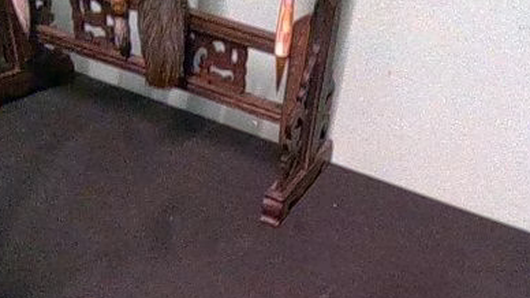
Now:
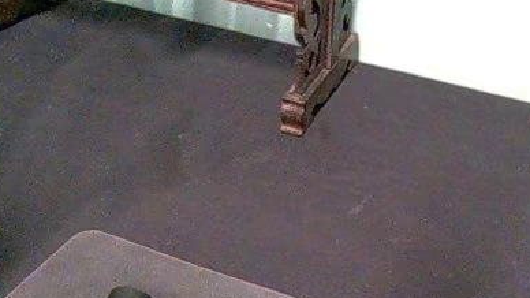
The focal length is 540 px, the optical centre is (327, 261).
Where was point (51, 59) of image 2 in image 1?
[55, 134]
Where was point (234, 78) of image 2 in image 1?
[221, 168]
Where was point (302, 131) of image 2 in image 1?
[279, 223]
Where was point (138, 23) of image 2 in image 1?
[137, 108]
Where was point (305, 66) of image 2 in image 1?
[287, 169]
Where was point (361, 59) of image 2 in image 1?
[333, 161]
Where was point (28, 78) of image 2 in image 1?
[33, 150]
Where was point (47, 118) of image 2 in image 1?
[50, 189]
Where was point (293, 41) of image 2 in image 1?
[275, 140]
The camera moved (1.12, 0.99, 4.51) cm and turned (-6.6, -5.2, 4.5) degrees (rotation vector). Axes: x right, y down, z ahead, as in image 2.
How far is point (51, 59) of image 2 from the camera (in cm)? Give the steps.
Same point in image 1: (55, 134)
Lens distortion: small
With the camera's turn undone = (55, 134) rotated by (6.6, 5.2, -4.5) degrees = (95, 93)
Disparity in x = 95 - 51 = 44 px
Pixels from centre = 95 - 327 = -232 px
Depth = (focal length * move right - pixels from centre * move ahead) / disparity = (540 * 1.12 - (-232) * 4.51) / 44 = (604.8 - (-1046.32)) / 44 = 1651.12 / 44 = 37.5 cm
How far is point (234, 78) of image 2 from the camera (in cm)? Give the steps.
Same point in image 1: (221, 168)
Lens distortion: small
With the camera's turn undone = (221, 168) rotated by (6.6, 5.2, -4.5) degrees = (260, 111)
Disparity in y = 111 - 78 = 33 px
Pixels from centre = 111 - 261 = -150 px
Depth = (focal length * move down - pixels from centre * move ahead) / disparity = (540 * 0.99 - (-150) * 4.51) / 33 = (534.6 - (-676.5)) / 33 = 1211.1 / 33 = 36.7 cm
